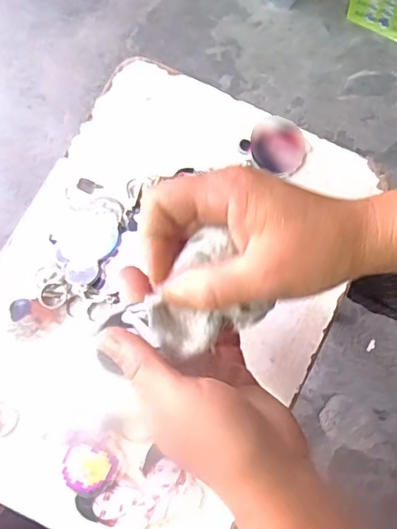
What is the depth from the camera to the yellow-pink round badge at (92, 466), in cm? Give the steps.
Edges: (62, 469), (116, 469)
True size parallel to the image plane ≈ 3.6 cm
Apparent size = 116 - 62 = 54 px
Focal length ≈ 530 px
Distance = focal length × true size / apparent size = 530 × 3.6 / 54 = 35.3 cm
